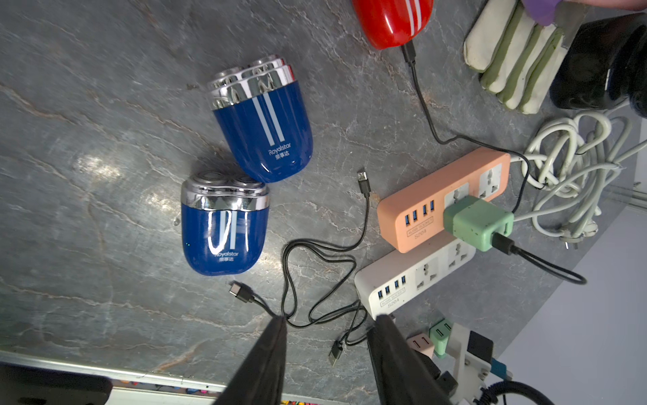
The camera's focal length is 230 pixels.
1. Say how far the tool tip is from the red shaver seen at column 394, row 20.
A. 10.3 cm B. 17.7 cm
B. 17.7 cm
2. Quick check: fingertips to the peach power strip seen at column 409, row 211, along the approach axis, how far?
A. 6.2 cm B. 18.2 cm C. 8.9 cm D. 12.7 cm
D. 12.7 cm
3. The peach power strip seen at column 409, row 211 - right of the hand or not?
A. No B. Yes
B. Yes
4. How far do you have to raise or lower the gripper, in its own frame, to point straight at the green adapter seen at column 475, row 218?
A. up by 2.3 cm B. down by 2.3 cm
B. down by 2.3 cm
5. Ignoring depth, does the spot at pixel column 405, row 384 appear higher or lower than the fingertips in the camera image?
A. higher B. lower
B. lower
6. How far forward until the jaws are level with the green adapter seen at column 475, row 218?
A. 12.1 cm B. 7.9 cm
A. 12.1 cm
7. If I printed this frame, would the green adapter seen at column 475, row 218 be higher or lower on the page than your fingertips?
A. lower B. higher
B. higher
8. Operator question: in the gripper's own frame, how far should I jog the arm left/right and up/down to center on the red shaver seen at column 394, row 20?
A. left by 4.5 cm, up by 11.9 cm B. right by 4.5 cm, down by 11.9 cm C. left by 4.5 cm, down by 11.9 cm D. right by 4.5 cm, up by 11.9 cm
D. right by 4.5 cm, up by 11.9 cm
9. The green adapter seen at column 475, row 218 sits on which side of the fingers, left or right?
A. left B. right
B. right
